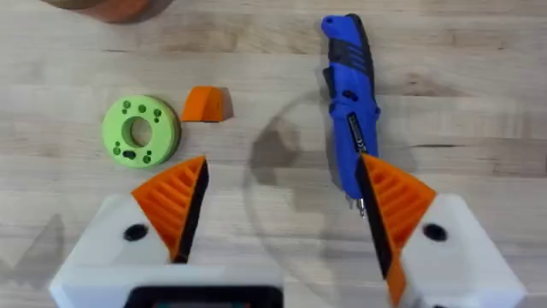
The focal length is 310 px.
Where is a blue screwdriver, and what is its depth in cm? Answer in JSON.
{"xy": [350, 111], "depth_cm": 33.4}
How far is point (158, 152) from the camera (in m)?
0.37
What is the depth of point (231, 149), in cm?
38.8
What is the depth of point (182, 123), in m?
0.39
